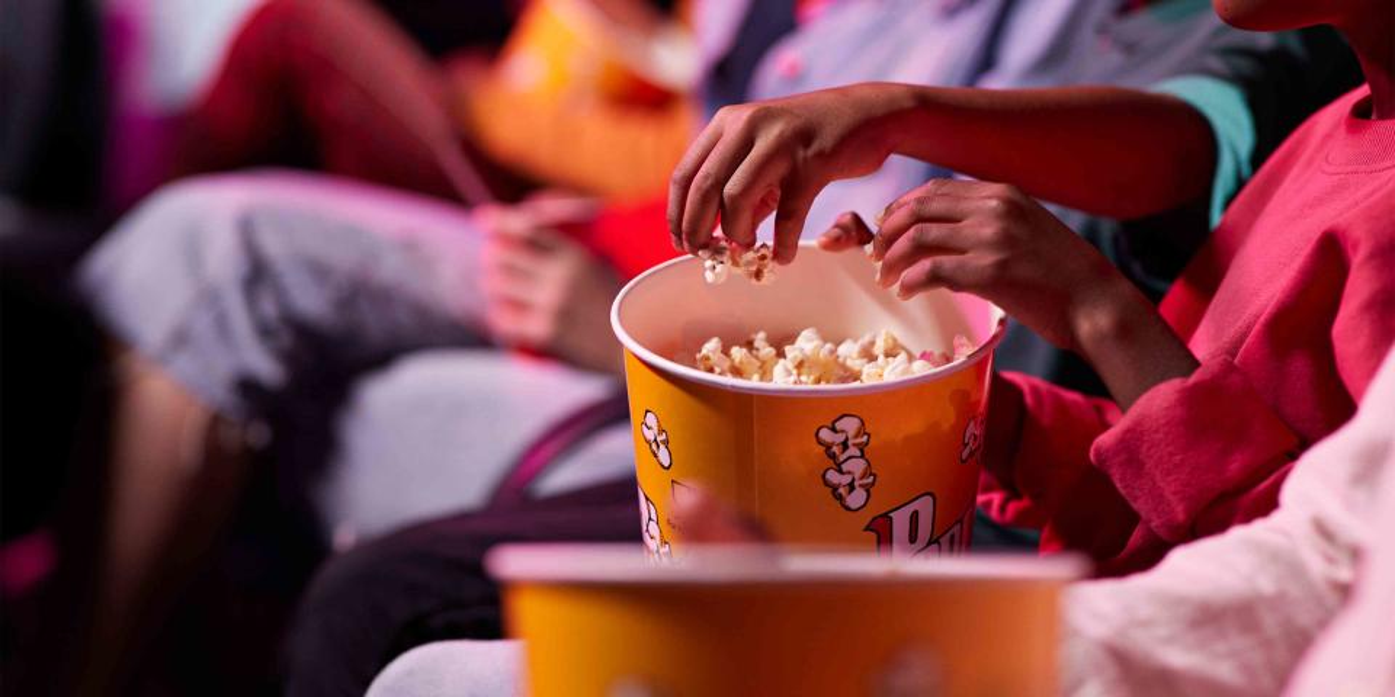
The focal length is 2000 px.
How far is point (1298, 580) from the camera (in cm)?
74.5
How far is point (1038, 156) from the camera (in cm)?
99.6
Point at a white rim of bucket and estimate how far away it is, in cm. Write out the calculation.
Location: (759, 565)
Edges: (484, 561), (1086, 569)
Apparent span = √((1086 - 484)² + (569 - 561)²) = 602 px
Actual span ≈ 20.6 cm
Depth = focal length · actual span / apparent span = 2000 · 20.6 / 602 = 68.4 cm
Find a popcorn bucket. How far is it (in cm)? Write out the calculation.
Location: (808, 429)
Edges: (625, 365), (980, 449)
Apparent span = √((980 - 625)² + (449 - 365)²) = 365 px
Actual span ≈ 15.7 cm
Depth = focal length · actual span / apparent span = 2000 · 15.7 / 365 = 86.0 cm
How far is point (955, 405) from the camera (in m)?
0.858
